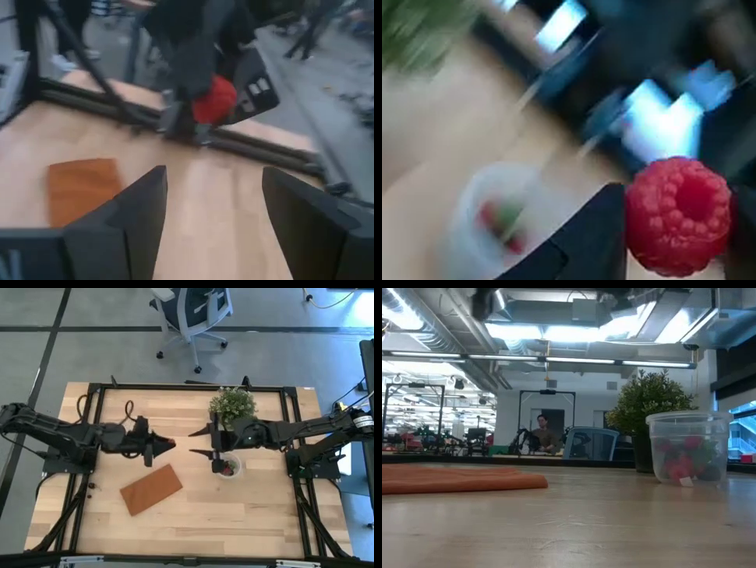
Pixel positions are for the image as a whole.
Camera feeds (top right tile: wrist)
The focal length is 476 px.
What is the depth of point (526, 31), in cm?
75.4
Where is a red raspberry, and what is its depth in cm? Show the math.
Location: (677, 214)
Edge pixels: (678, 157), (678, 277)
Span in pixels = 277 − 157 = 120 px
True span ≈ 2.6 cm
Distance from the camera = focal length × true span / span in pixels = 476 × 2.6 / 120 = 10.3 cm
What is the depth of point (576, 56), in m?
0.645
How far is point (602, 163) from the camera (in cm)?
65.5
